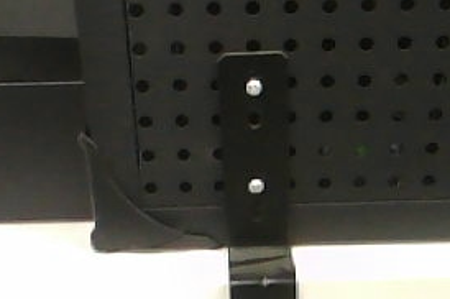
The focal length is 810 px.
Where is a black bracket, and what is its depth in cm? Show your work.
Pixel: (253, 79)
Edge pixels: (227, 219), (288, 216)
Size in the image = √((288 - 227)² + (219 - 216)²) = 61 px
Actual size ≈ 2.8 cm
Depth = focal length × actual size / size in the image = 810 × 2.8 / 61 = 37.2 cm
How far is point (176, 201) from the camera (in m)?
0.374
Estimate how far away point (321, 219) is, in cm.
38.0
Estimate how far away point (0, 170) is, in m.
0.402
